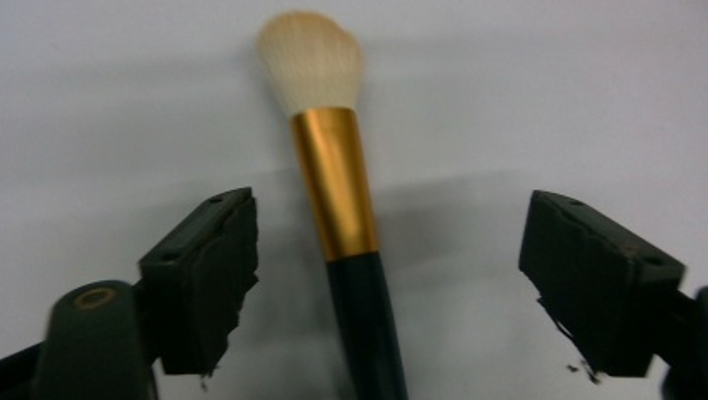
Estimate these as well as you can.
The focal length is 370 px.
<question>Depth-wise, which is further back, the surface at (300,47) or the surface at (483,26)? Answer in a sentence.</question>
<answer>That's the surface at (483,26).</answer>
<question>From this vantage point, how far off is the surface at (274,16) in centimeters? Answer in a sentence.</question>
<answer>It's 13.8 centimeters away.</answer>
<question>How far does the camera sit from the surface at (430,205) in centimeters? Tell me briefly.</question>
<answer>12.9 centimeters or so.</answer>
